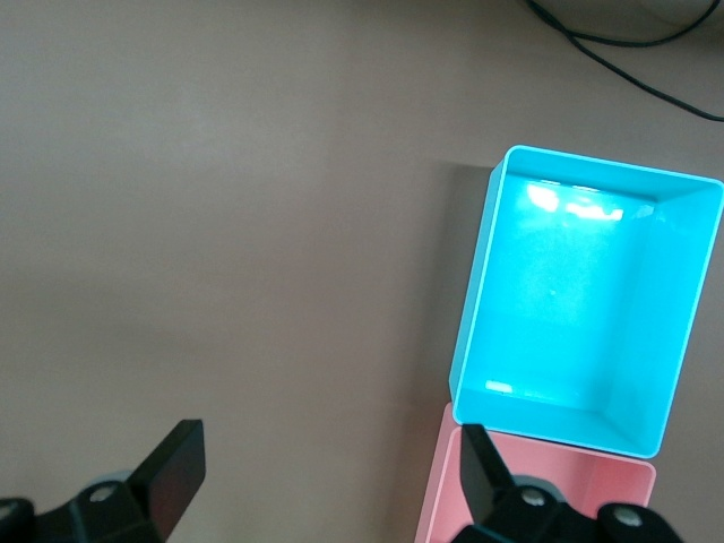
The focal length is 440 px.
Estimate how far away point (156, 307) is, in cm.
60.4
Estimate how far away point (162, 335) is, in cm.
60.8
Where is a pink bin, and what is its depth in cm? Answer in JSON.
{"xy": [592, 480], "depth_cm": 60.3}
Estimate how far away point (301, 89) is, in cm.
56.7
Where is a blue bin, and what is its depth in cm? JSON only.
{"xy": [594, 248], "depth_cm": 57.8}
